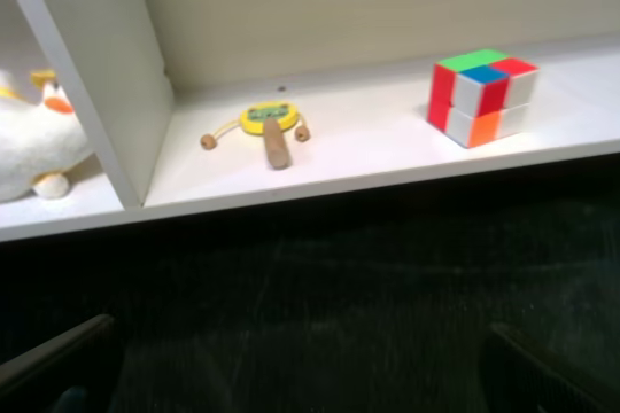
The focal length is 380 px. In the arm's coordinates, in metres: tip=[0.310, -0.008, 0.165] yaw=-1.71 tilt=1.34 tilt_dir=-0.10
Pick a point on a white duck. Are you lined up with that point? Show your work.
White duck: at (9, 142)
Going straight down, the gripper lands: below the picture
Offset right in the picture ~ -0.199 m
Offset up in the picture ~ 0.154 m
Picture right, in the arm's axes = (cos(yaw), sin(yaw)) = (cos(-1.71), sin(-1.71)) = (-0.139, -0.990)
Picture up, in the arm's axes = (-sin(yaw), cos(yaw)) = (0.990, -0.139)
Move = offset right * picture right + offset up * picture up = -0.199 * (-0.139, -0.990) + 0.154 * (0.990, -0.139) = (0.180, 0.176) m
Target = tip + move = (0.310, -0.008) + (0.180, 0.176) = (0.490, 0.168) m
Distance to move = sqrt(0.180**2 + 0.176**2) = 0.252 m
Lined up (within 0.02 m)? 0.252 >= 0.02, so no
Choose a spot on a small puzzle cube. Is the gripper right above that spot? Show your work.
Small puzzle cube: at (483, 80)
Going straight down, the gripper lands: below the picture
Offset right in the picture ~ 0.112 m
Offset up in the picture ~ 0.184 m
Picture right, in the arm's axes = (cos(yaw), sin(yaw)) = (cos(-1.71), sin(-1.71)) = (-0.139, -0.990)
Picture up, in the arm's axes = (-sin(yaw), cos(yaw)) = (0.990, -0.139)
Move = offset right * picture right + offset up * picture up = 0.112 * (-0.139, -0.990) + 0.184 * (0.990, -0.139) = (0.167, -0.136) m
Target = tip + move = (0.310, -0.008) + (0.167, -0.136) = (0.477, -0.144) m
Distance to move = sqrt(0.167**2 + (-0.136)**2) = 0.215 m
Lined up (within 0.02 m)? 0.215 >= 0.02, so no
